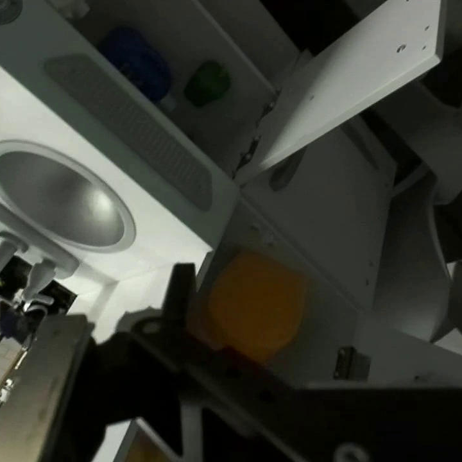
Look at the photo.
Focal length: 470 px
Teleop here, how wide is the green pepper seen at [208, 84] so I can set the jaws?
Roughly 0.064 meters
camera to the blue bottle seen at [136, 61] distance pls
Roughly 0.601 meters
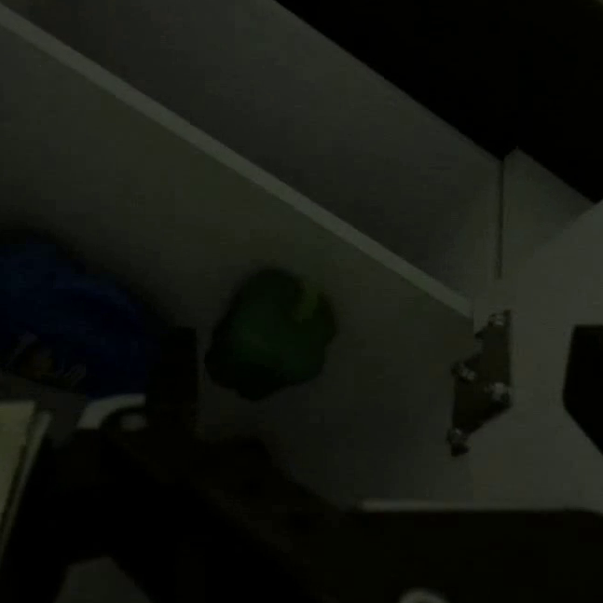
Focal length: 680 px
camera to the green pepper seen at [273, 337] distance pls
Roughly 0.285 meters
